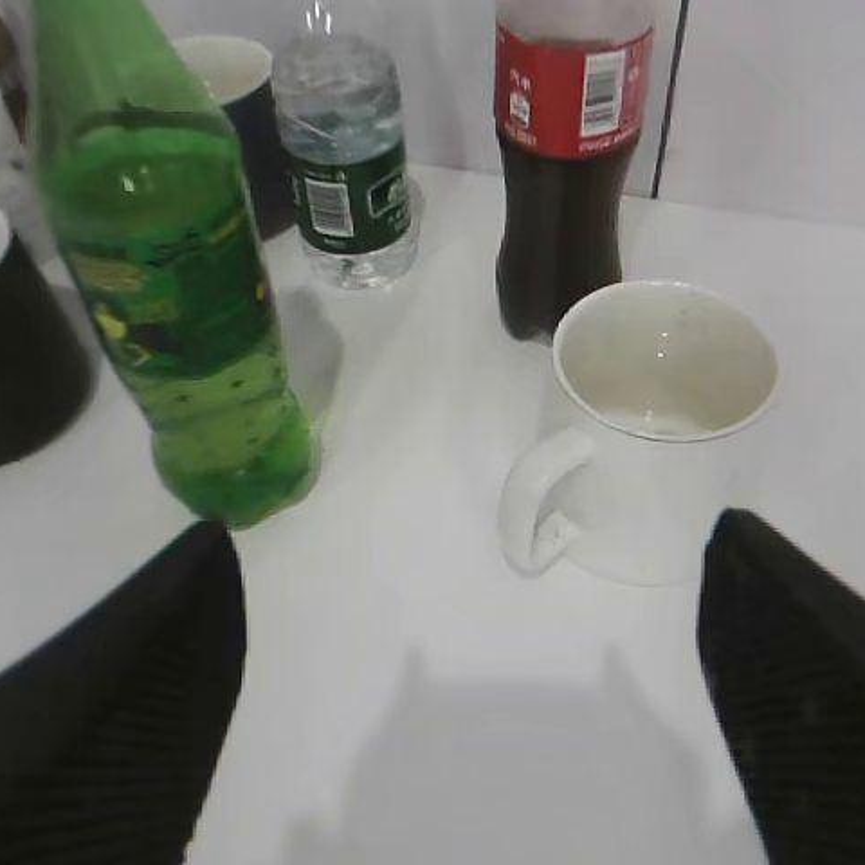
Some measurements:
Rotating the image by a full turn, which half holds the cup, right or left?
right
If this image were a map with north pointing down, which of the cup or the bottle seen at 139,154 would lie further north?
the cup
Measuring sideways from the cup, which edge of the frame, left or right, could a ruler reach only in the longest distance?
left
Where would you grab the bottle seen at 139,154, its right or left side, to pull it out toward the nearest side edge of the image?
left
